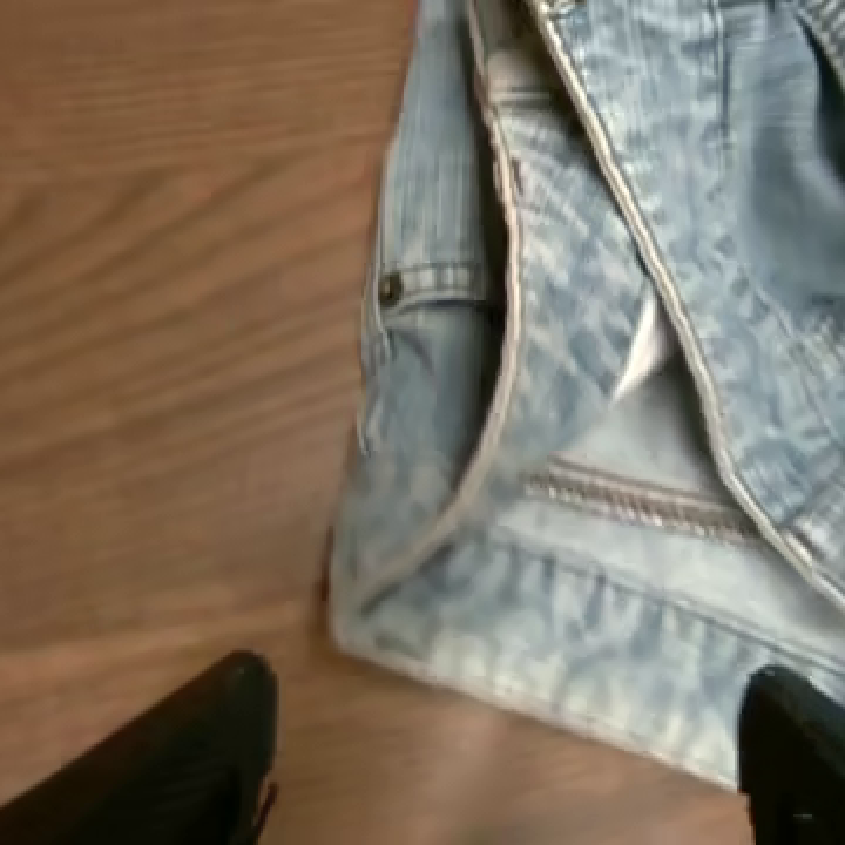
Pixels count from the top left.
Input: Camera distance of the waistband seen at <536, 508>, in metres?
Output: ~0.205 meters
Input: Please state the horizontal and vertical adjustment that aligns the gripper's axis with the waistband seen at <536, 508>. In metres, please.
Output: 0.007 meters to the right; 0.038 meters down
